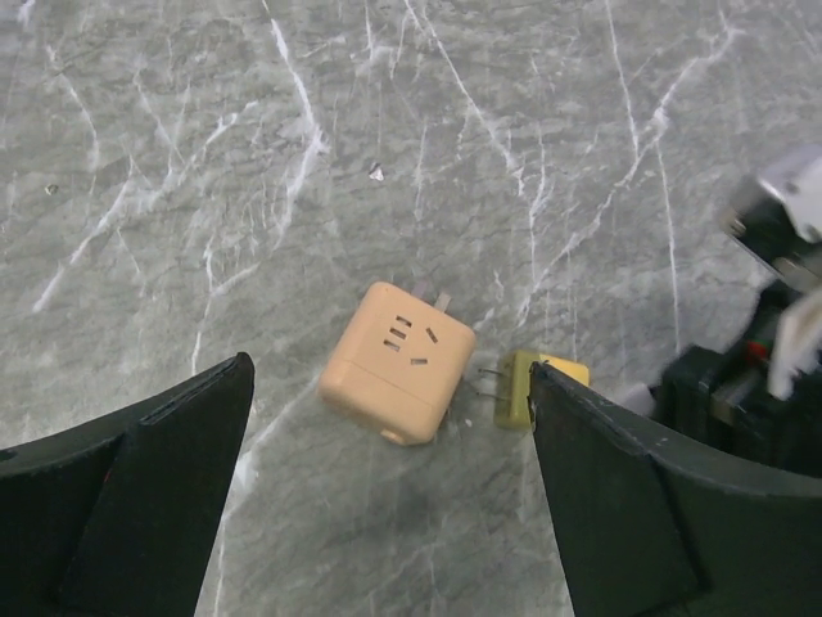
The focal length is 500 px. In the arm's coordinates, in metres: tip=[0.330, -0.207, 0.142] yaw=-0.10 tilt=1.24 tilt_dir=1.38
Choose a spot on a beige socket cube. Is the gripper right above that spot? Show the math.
Beige socket cube: at (392, 373)
Going straight down, the gripper lands at: (353, 408)
Error right in the picture ≈ 0.016 m
Error up in the picture ≈ 0.016 m
Picture right, in the arm's axes = (cos(yaw), sin(yaw)) = (cos(-0.10), sin(-0.10)) = (0.995, -0.100)
Picture up, in the arm's axes = (-sin(yaw), cos(yaw)) = (0.100, 0.995)
Move = error right × picture right + error up × picture up = 0.016 × (0.995, -0.100) + 0.016 × (0.100, 0.995) = (0.018, 0.014) m
New position = tip + move = (0.330, -0.207) + (0.018, 0.014) = (0.348, -0.193) m
Distance to move = √(0.018² + 0.014²) = 0.023 m
Lined up (within 0.02 m)? 0.023 ≥ 0.02, so no
